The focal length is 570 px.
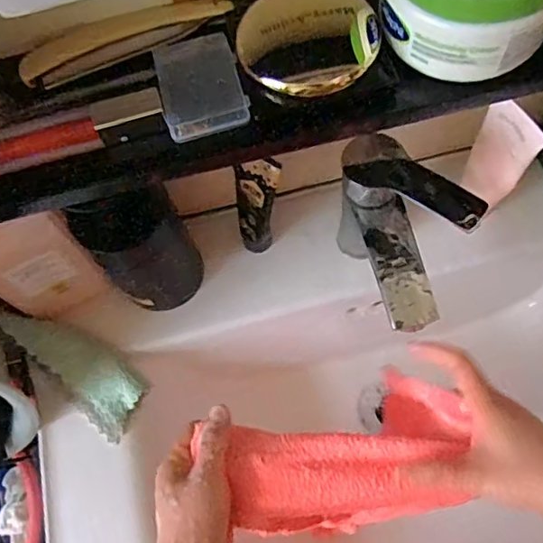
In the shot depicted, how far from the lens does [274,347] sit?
66.1 cm

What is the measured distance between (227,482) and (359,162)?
0.26 meters

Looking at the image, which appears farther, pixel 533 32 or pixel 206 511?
pixel 206 511

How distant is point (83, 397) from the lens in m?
0.55

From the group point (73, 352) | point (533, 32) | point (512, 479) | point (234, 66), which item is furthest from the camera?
point (73, 352)

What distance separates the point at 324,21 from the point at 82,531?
0.47 metres

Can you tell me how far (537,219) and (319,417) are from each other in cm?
32.8

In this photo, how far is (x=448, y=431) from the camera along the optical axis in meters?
0.44

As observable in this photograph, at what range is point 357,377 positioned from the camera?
67.9 centimetres

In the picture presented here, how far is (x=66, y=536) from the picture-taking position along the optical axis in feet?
1.68

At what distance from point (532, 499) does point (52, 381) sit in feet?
1.37

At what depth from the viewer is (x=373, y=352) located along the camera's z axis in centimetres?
66.8

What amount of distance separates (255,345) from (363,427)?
0.545 ft

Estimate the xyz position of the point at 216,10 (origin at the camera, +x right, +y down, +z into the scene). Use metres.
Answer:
(-0.033, -0.157, 0.343)

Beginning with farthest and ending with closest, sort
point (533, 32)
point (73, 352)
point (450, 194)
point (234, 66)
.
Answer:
point (73, 352)
point (450, 194)
point (234, 66)
point (533, 32)

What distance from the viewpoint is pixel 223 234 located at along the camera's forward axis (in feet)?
1.89

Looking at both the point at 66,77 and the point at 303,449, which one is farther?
the point at 303,449

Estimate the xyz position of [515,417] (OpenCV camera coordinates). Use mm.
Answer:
(169, 101, 394)

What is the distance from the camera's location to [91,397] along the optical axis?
0.55 m

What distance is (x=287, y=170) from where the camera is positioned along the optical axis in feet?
1.85

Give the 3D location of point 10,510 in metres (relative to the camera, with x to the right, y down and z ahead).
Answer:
(-0.354, 0.324, 0.776)

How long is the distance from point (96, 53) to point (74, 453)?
0.37m

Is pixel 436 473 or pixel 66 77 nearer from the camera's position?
pixel 66 77
